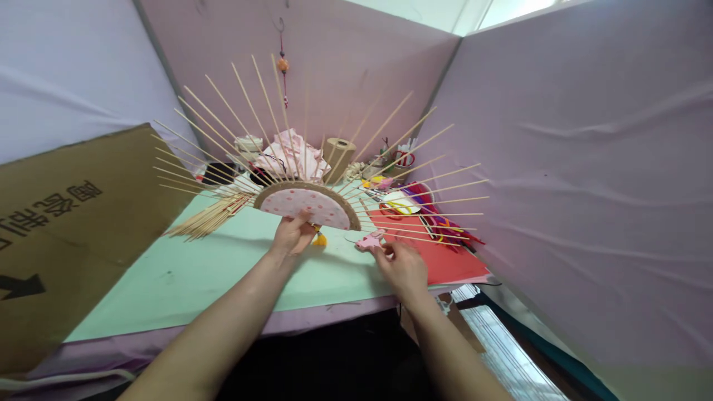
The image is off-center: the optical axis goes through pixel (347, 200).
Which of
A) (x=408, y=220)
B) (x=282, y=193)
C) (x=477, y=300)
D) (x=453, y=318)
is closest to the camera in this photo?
(x=282, y=193)

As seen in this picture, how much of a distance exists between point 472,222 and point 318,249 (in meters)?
0.412

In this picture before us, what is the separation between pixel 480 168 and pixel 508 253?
0.899 feet

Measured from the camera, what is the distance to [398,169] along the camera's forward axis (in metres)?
0.692

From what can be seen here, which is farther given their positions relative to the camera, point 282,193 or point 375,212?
point 375,212

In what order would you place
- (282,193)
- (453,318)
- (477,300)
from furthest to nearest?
1. (477,300)
2. (453,318)
3. (282,193)

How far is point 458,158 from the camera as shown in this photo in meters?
0.516

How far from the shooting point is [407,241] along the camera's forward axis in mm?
471

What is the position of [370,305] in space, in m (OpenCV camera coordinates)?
(0.043, 0.261, 0.328)

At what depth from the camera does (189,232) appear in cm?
40.3

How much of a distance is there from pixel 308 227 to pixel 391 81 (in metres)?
0.932

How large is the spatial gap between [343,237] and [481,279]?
0.349 metres

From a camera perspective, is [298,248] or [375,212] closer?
[298,248]

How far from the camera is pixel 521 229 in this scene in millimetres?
369

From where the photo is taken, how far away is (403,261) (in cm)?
29.9

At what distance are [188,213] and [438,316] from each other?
2.006 ft

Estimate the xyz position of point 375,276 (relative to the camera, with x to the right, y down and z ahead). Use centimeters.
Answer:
(5.8, 21.3, 36.8)

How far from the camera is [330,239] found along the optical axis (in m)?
0.443

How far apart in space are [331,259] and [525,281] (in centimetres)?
41.4

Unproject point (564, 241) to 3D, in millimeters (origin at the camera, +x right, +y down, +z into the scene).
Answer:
(387, 98, 314)

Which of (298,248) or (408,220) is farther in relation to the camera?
(408,220)

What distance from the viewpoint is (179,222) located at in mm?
421

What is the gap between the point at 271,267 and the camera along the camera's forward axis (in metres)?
0.286
